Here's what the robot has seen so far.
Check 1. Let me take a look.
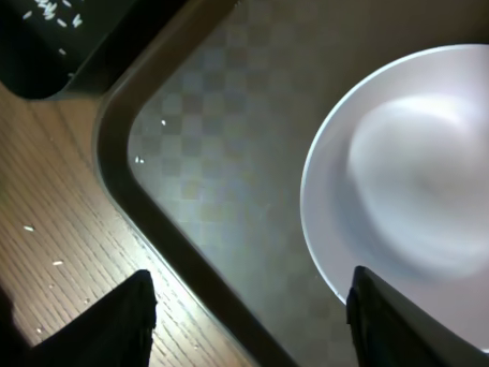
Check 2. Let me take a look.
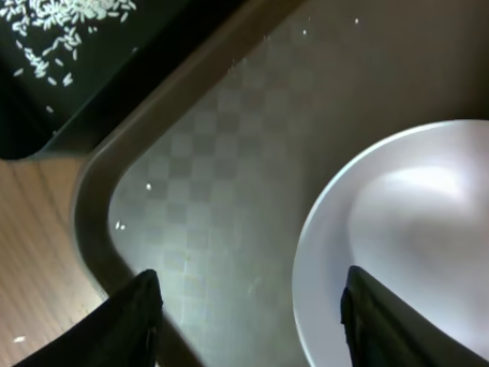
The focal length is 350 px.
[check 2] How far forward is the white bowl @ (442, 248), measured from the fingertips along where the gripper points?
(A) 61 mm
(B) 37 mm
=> A
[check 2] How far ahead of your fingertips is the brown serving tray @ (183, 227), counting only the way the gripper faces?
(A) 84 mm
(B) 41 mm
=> A
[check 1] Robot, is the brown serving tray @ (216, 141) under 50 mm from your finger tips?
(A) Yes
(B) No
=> B
